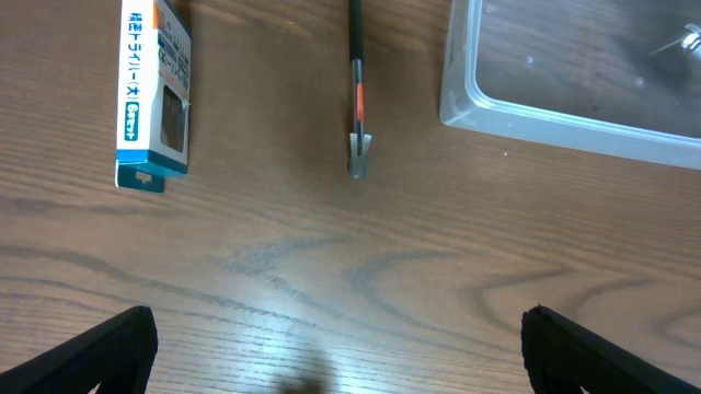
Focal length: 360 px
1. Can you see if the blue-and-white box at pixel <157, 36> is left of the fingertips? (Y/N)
Y
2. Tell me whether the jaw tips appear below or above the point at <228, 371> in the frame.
above
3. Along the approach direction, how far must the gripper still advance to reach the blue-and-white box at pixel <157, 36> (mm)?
203 mm
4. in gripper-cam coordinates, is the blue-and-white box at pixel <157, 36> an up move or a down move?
up
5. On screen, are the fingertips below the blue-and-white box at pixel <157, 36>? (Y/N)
Y
